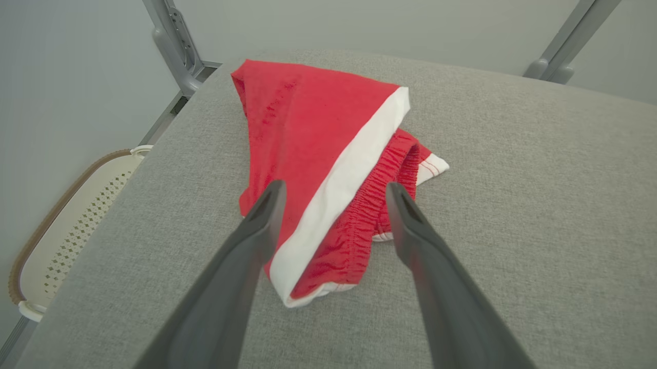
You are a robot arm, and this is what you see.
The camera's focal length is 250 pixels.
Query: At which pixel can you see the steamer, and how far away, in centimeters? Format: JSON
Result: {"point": null, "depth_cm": null}
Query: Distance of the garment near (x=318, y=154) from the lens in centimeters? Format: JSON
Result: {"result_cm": 16.1}
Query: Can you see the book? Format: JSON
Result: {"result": false}
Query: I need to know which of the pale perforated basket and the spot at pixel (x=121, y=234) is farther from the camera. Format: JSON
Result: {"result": "pale perforated basket"}
